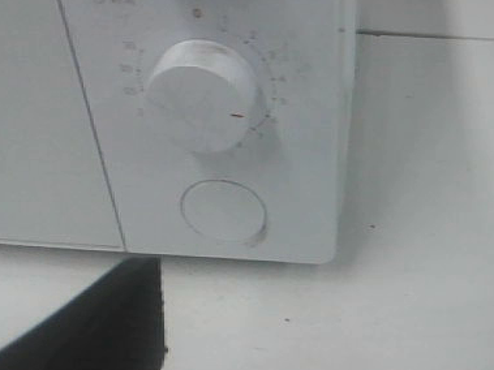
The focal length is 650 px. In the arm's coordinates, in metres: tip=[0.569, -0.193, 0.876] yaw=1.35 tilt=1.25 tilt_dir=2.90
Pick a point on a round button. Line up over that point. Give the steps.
Round button: pixel (224, 213)
Going straight down, the gripper lands: below the image
Error right in the image ≈ -0.040 m
Error up in the image ≈ 0.118 m
Image right, in the arm's axes = (cos(yaw), sin(yaw)) = (cos(1.35), sin(1.35)) = (0.219, 0.976)
Image up, in the arm's axes = (-sin(yaw), cos(yaw)) = (-0.976, 0.219)
Move = error right × image right + error up × image up = -0.040 × (0.219, 0.976) + 0.118 × (-0.976, 0.219) = (-0.124, -0.013) m
Goal = tip + move = (0.569, -0.193) + (-0.124, -0.013) = (0.445, -0.206) m
Length of the move = √((-0.124)² + (-0.013)²) = 0.125 m
Lined up already (within 0.02 m)? 0.125 ≥ 0.02, so no
